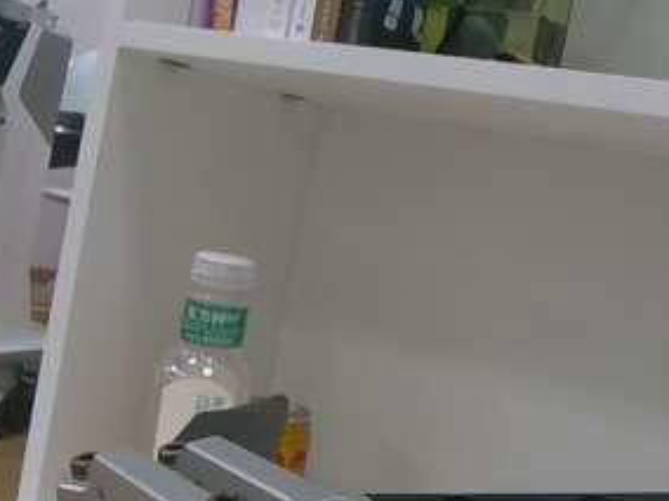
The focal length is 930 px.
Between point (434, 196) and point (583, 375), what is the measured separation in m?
0.189

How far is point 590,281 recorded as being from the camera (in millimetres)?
691

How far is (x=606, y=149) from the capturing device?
672 mm

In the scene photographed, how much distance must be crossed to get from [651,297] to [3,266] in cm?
252.7

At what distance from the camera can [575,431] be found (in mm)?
696

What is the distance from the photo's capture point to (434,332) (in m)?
0.763

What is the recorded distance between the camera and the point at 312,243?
83.2 cm

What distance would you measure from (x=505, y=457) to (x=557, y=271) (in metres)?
0.152

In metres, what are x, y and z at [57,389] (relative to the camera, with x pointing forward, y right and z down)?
(0.657, -0.183, 0.092)

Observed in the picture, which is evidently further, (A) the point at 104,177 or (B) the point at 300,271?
(B) the point at 300,271

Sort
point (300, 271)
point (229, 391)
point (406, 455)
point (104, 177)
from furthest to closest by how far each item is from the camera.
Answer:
point (300, 271)
point (406, 455)
point (104, 177)
point (229, 391)

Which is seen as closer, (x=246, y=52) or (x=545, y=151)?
(x=246, y=52)

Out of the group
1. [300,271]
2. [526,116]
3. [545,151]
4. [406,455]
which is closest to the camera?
[526,116]

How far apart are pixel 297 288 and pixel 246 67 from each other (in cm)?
28.5

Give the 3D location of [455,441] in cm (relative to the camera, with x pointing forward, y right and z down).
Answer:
(75.1, 9.8, 15.3)

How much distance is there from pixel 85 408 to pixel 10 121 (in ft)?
7.452

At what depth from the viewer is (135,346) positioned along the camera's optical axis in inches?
27.91

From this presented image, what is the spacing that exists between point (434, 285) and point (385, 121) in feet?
0.484

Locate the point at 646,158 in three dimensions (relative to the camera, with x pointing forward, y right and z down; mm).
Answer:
(668, 232, -68)

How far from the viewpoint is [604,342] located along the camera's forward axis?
2.244 ft

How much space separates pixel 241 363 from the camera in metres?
0.627

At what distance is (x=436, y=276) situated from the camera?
2.502ft
